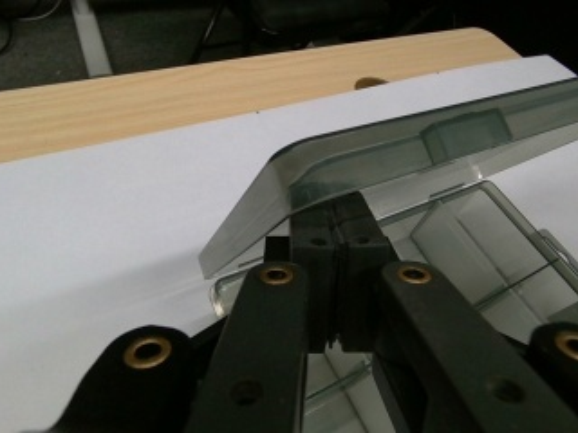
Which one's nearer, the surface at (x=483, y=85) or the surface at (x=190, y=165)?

surface at (x=190, y=165)

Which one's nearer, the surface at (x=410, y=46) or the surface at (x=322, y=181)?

surface at (x=322, y=181)

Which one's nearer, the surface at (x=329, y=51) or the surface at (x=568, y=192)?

surface at (x=568, y=192)

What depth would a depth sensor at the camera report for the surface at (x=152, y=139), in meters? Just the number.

0.286

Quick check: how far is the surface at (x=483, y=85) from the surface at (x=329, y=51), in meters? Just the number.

0.166

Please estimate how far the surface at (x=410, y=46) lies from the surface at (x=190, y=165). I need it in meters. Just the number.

0.333

